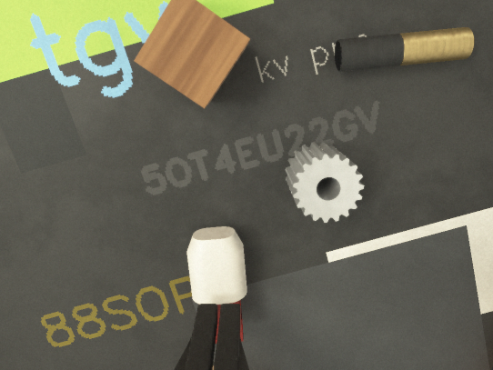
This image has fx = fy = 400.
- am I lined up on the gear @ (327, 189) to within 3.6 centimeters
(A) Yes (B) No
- B
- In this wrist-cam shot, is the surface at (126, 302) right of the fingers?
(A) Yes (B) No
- B
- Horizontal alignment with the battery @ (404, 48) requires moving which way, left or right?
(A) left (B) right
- B
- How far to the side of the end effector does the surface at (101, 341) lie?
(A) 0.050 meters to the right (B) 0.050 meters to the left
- B
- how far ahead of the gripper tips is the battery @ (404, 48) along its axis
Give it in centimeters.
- 1.2 centimeters
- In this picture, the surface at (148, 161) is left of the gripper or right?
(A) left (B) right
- A
